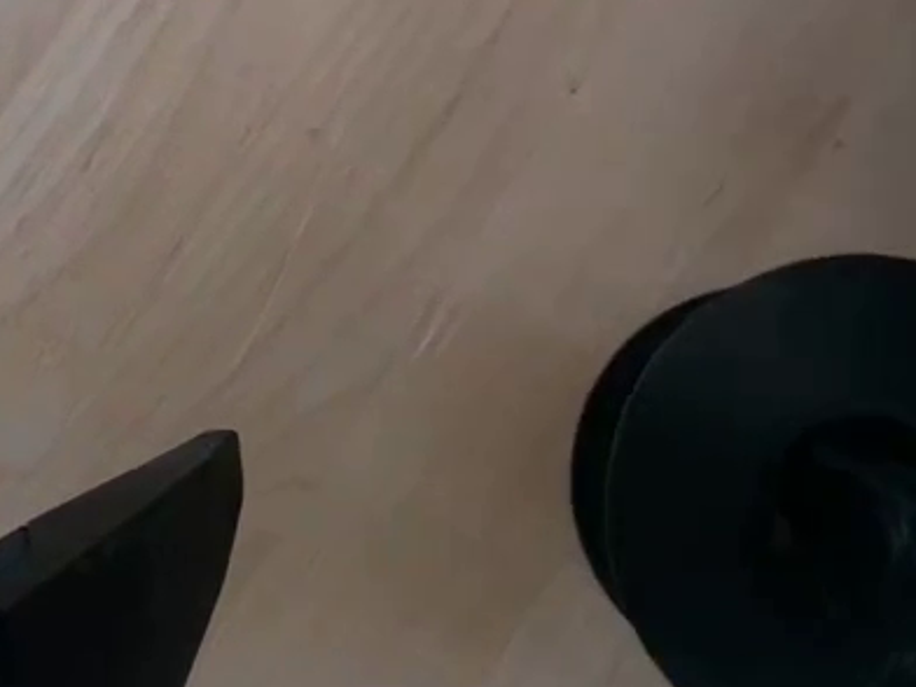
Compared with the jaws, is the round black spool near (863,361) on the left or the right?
right
